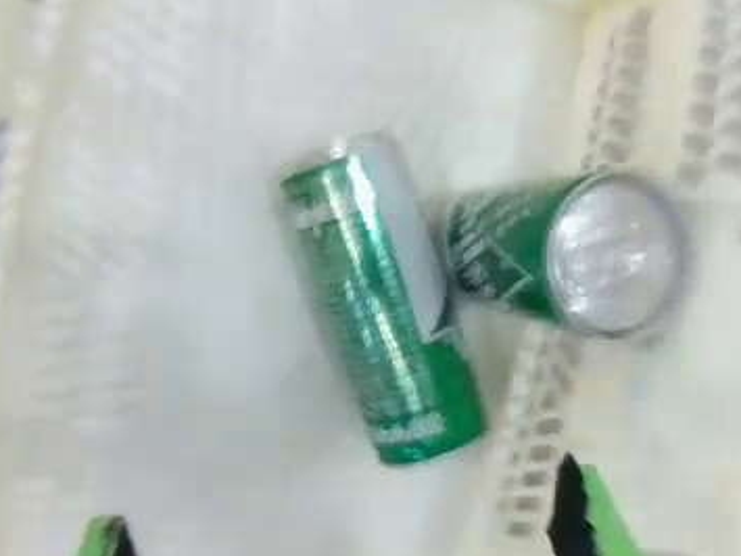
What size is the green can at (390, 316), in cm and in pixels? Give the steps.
Actual size ≈ 12.9 cm
Endpoints: (330, 152), (440, 454)
Size in the image = √((440 - 330)² + (454 - 152)²) = 321 px
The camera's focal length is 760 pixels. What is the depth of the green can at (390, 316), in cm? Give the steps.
Distance from the camera = focal length × actual size / size in the image = 760 × 12.9 / 321 = 30.5 cm
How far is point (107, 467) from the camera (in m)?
0.34
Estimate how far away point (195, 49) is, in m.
0.32
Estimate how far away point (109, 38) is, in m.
0.31
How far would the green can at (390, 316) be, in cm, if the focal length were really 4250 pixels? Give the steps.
Distance from the camera = focal length × actual size / size in the image = 4250 × 12.9 / 321 = 170.8 cm
